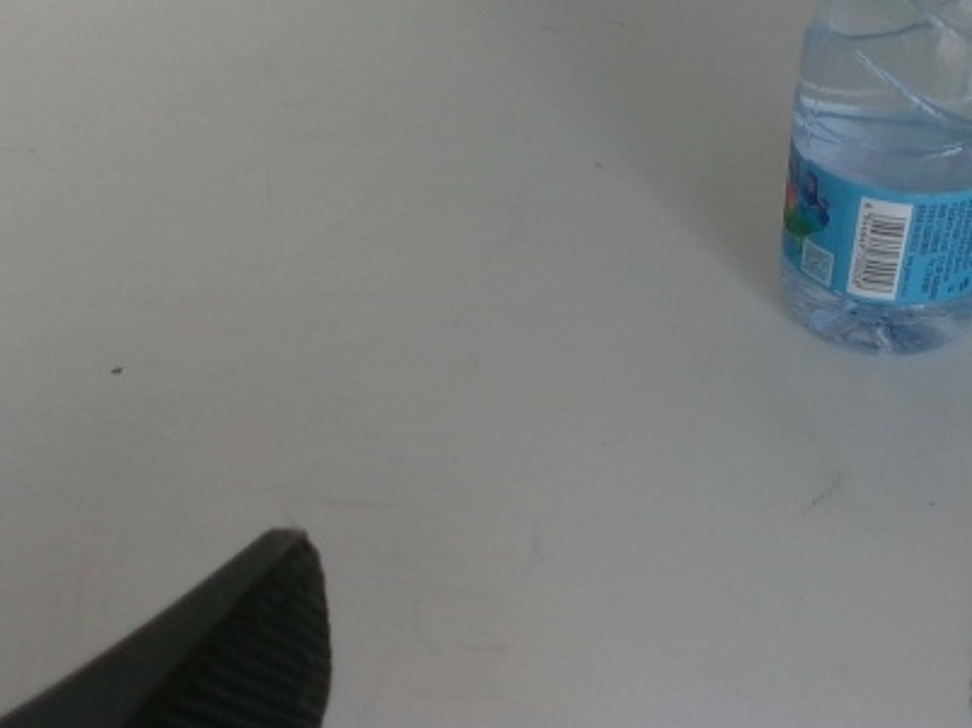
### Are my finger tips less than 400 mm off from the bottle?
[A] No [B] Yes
[B]

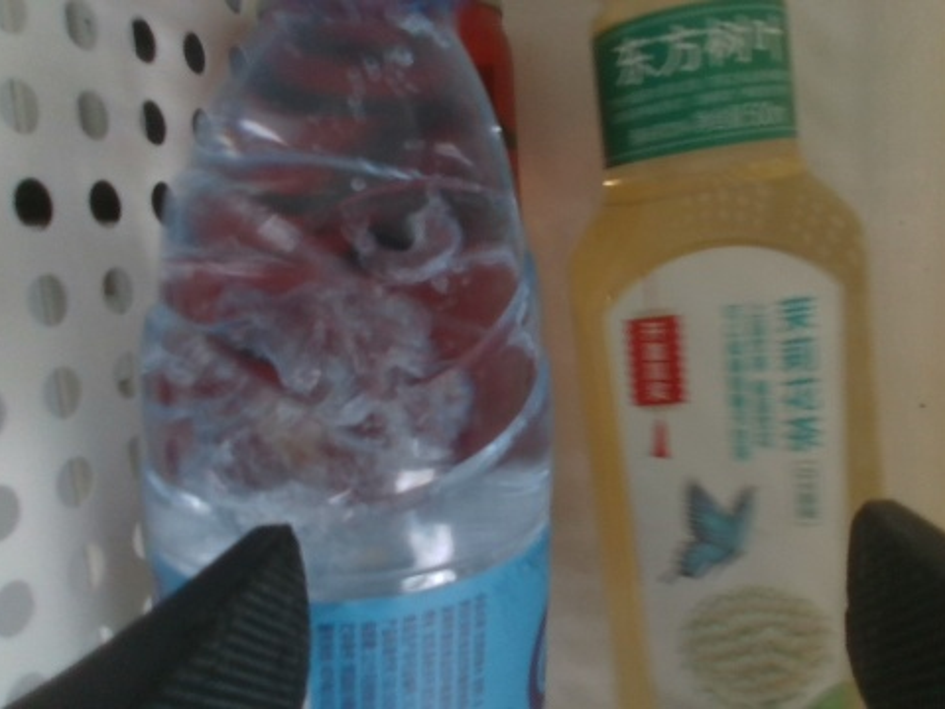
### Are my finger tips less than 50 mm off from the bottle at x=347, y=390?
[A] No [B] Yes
[A]

